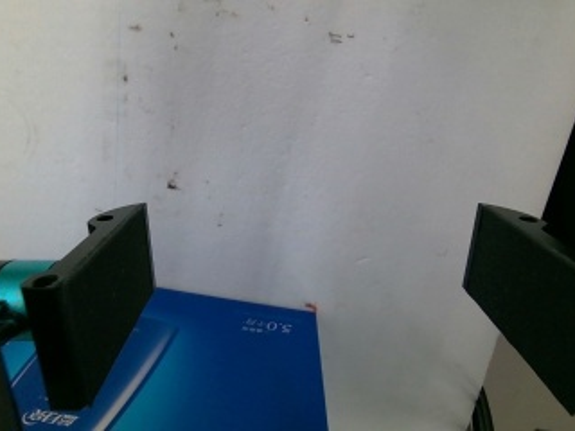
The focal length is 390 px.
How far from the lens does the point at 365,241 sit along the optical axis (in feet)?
0.922

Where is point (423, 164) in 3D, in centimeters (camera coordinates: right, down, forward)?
(9.1, -3.5, 26.6)

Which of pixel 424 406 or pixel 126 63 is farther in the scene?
pixel 424 406

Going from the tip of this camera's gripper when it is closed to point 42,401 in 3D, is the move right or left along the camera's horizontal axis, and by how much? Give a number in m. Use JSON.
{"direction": "left", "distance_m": 0.116}

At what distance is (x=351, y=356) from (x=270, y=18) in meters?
0.250

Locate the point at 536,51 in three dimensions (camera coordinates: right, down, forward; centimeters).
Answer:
(15.6, -10.3, 24.7)

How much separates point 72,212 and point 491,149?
293 millimetres

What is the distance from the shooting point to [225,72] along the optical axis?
0.249m

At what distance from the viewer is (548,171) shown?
0.268 m

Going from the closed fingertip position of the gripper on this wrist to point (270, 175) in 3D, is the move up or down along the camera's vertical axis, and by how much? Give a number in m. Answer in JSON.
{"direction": "up", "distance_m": 0.035}

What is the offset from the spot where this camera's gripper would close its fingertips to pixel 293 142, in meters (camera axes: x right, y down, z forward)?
(-0.002, -0.056, 0.148)

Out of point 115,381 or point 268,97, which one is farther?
point 268,97

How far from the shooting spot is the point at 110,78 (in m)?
0.249

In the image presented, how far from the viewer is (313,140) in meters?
0.261

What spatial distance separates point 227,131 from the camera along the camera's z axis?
0.850 feet

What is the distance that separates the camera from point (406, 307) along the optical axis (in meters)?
0.296

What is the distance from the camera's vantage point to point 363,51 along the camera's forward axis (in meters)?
0.246

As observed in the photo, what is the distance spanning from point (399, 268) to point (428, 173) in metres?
0.071

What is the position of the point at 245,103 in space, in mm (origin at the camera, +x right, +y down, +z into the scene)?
(-28, -73, 254)

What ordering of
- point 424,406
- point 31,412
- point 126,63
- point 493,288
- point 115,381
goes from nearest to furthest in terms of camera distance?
point 493,288, point 31,412, point 115,381, point 126,63, point 424,406

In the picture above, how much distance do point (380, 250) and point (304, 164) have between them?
83 millimetres

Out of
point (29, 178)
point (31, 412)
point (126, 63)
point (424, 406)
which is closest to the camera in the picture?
point (31, 412)

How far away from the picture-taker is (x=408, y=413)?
324 mm

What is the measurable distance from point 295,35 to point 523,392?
0.328m

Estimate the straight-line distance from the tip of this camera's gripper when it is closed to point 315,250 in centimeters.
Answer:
17.1

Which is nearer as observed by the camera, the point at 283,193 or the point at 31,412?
the point at 31,412

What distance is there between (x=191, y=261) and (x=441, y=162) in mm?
188
